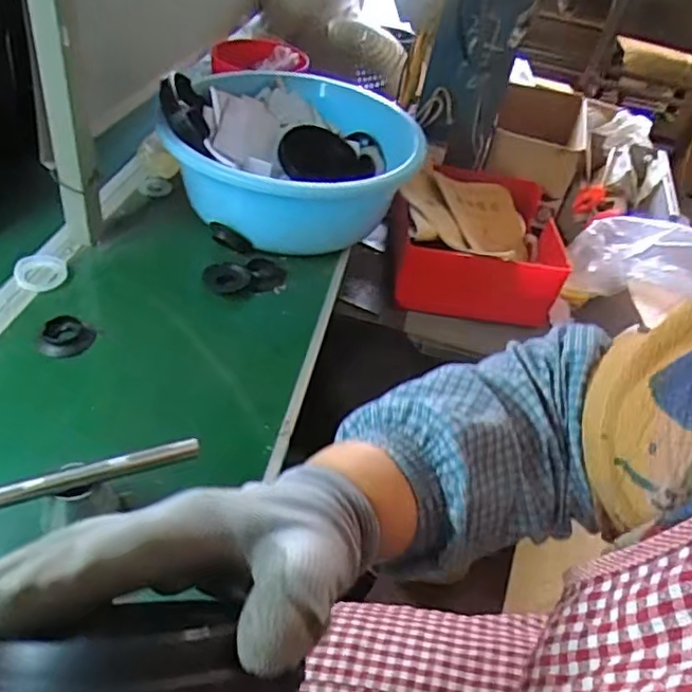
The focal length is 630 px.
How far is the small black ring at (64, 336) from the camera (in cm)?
69.2
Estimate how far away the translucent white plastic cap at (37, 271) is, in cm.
76.1
